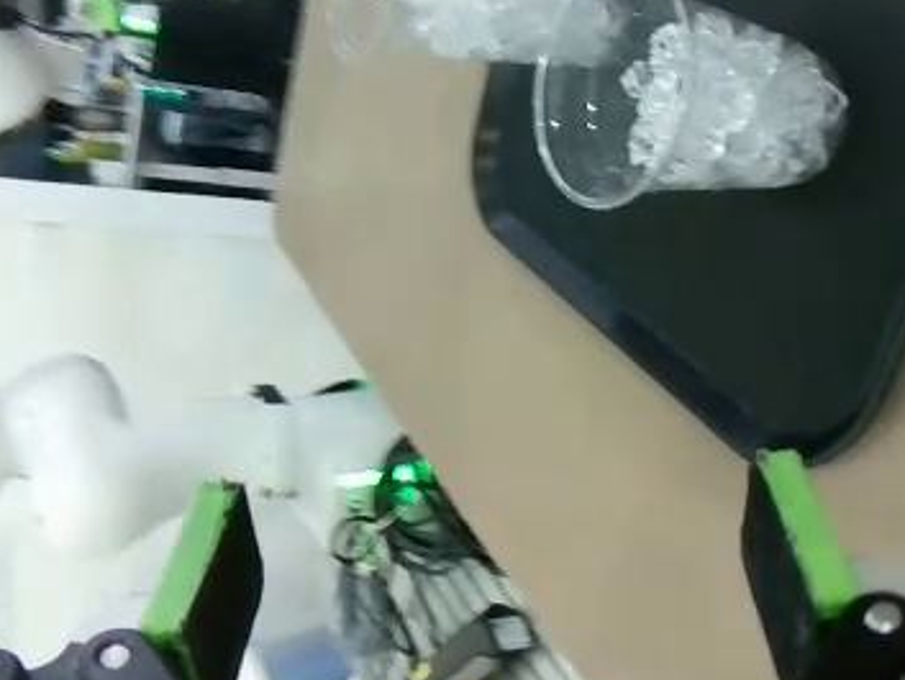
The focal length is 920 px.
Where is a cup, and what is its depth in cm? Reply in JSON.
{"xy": [693, 98], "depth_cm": 32.9}
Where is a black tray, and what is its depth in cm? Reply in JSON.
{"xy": [767, 304], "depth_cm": 38.5}
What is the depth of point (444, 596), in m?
0.824
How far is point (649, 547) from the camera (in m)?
0.442
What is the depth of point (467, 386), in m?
0.612
